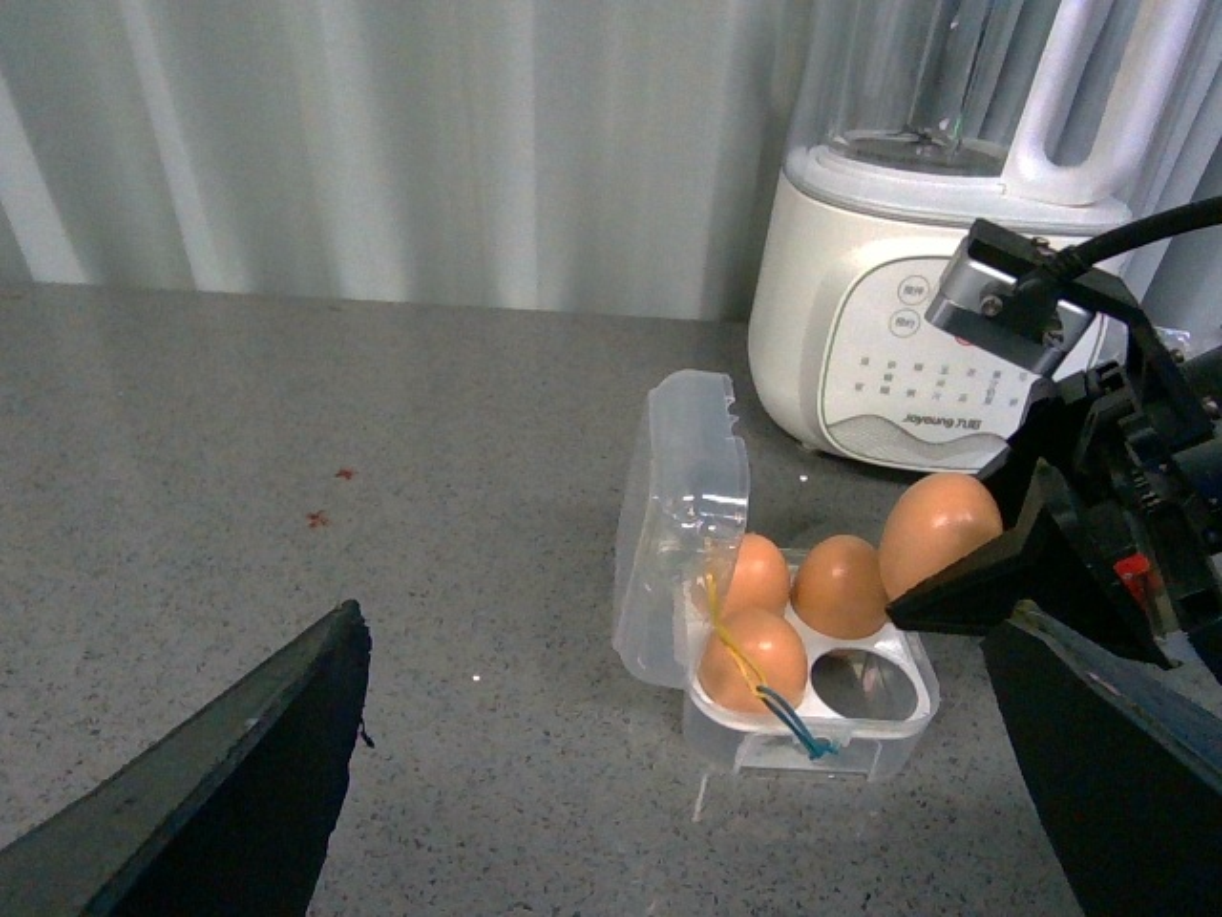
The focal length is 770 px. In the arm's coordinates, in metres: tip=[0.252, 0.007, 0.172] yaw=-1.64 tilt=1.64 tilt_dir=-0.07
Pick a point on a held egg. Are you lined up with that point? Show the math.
Held egg: at (942, 535)
Going straight down, the gripper lands: below the image
Error right in the image ≈ 0.108 m
Error up in the image ≈ 0.144 m
Image right, in the arm's axes = (cos(yaw), sin(yaw)) = (cos(-1.64), sin(-1.64)) = (-0.069, -0.998)
Image up, in the arm's axes = (-sin(yaw), cos(yaw)) = (0.998, -0.069)
Move = error right × image right + error up × image up = 0.108 × (-0.069, -0.998) + 0.144 × (0.998, -0.069) = (0.136, -0.118) m
New position = tip + move = (0.252, 0.007) + (0.136, -0.118) = (0.388, -0.111) m
Length of the move = √(0.136² + (-0.118)²) = 0.180 m
Lined up (within 0.02 m)? 0.180 ≥ 0.02, so no
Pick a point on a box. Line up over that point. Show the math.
Box: at (764, 736)
Going straight down, the gripper lands: below the image
Error right in the image ≈ 0.053 m
Error up in the image ≈ 0.131 m
Image right, in the arm's axes = (cos(yaw), sin(yaw)) = (cos(-1.64), sin(-1.64)) = (-0.069, -0.998)
Image up, in the arm's axes = (-sin(yaw), cos(yaw)) = (0.998, -0.069)
Move = error right × image right + error up × image up = 0.053 × (-0.069, -0.998) + 0.131 × (0.998, -0.069) = (0.127, -0.062) m
New position = tip + move = (0.252, 0.007) + (0.127, -0.062) = (0.379, -0.055) m
Length of the move = √(0.127² + (-0.062)²) = 0.141 m
Already lined up (within 0.02 m)? 0.141 ≥ 0.02, so no
